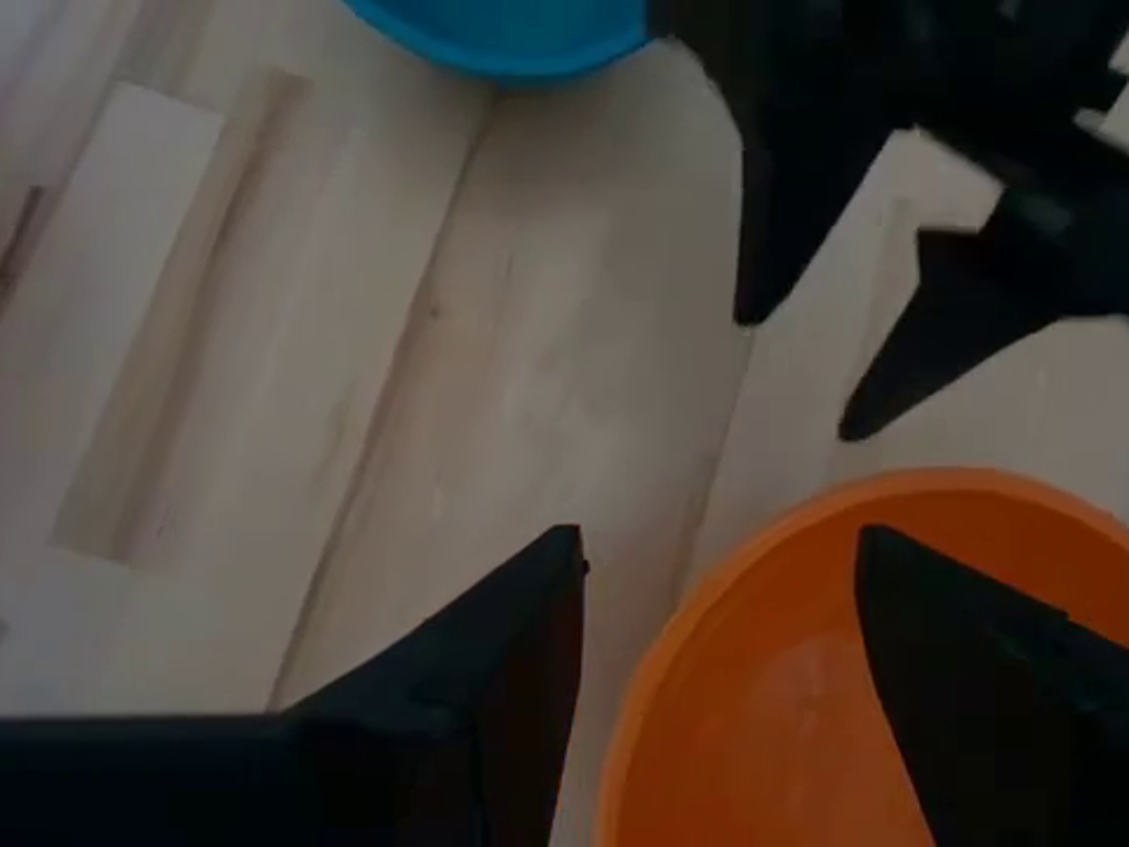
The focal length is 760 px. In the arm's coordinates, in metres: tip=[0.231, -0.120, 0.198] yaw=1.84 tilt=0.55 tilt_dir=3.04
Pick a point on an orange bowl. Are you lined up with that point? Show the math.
Orange bowl: at (753, 751)
Where the gripper would land: (580, 559)
Offset right in the image ~ 0.071 m
Offset up in the image ~ -0.078 m
Image right, in the arm's axes = (cos(yaw), sin(yaw)) = (cos(1.84), sin(1.84)) = (-0.266, 0.964)
Image up, in the arm's axes = (-sin(yaw), cos(yaw)) = (-0.964, -0.266)
Move = offset right * image right + offset up * image up = 0.071 * (-0.266, 0.964) + (-0.078) * (-0.964, -0.266) = (0.056, 0.089) m
New position = tip + move = (0.231, -0.120) + (0.056, 0.089) = (0.287, -0.031) m
Distance to move = sqrt(0.056**2 + 0.089**2) = 0.105 m
Lined up (within 0.02 m)? 0.105 >= 0.02, so no
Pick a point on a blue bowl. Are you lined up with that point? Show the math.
Blue bowl: at (506, 38)
Where the gripper would land: (580, 559)
Offset right in the image ~ -0.036 m
Offset up in the image ~ 0.219 m
Image right, in the arm's axes = (cos(yaw), sin(yaw)) = (cos(1.84), sin(1.84)) = (-0.266, 0.964)
Image up, in the arm's axes = (-sin(yaw), cos(yaw)) = (-0.964, -0.266)
Move = offset right * image right + offset up * image up = -0.036 * (-0.266, 0.964) + 0.219 * (-0.964, -0.266) = (-0.202, -0.093) m
New position = tip + move = (0.231, -0.120) + (-0.202, -0.093) = (0.029, -0.213) m
Distance to move = sqrt((-0.202)**2 + (-0.093)**2) = 0.222 m
Lined up (within 0.02 m)? 0.222 >= 0.02, so no
